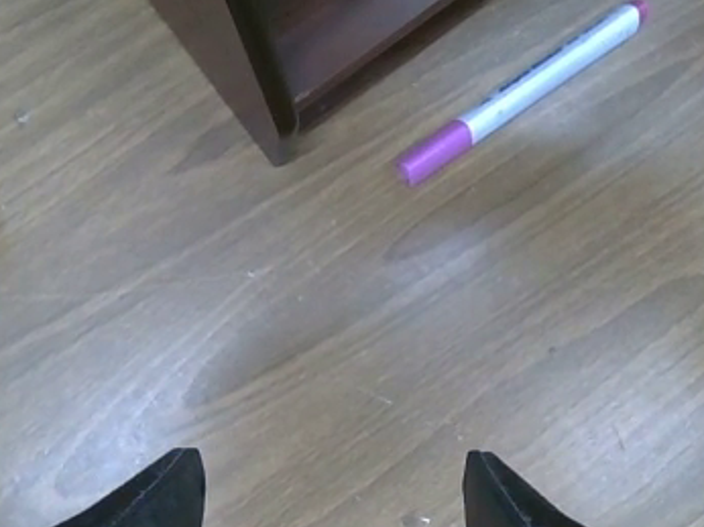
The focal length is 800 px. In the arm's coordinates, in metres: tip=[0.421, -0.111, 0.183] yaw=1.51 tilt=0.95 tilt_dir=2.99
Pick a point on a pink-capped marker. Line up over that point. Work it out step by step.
Pink-capped marker: at (434, 153)
Spot straight below the gripper: (300, 444)
Error right in the picture ≈ 0.050 m
Error up in the picture ≈ 0.111 m
Picture right, in the arm's axes = (cos(yaw), sin(yaw)) = (cos(1.51), sin(1.51)) = (0.061, 0.998)
Picture up, in the arm's axes = (-sin(yaw), cos(yaw)) = (-0.998, 0.061)
Move = error right * picture right + error up * picture up = 0.050 * (0.061, 0.998) + 0.111 * (-0.998, 0.061) = (-0.108, 0.057) m
Target = tip + move = (0.421, -0.111) + (-0.108, 0.057) = (0.313, -0.054) m
Length of the move = sqrt((-0.108)^2 + 0.057^2) = 0.122 m
Lined up before the move (within 0.02 m)? 0.122 >= 0.02, so no
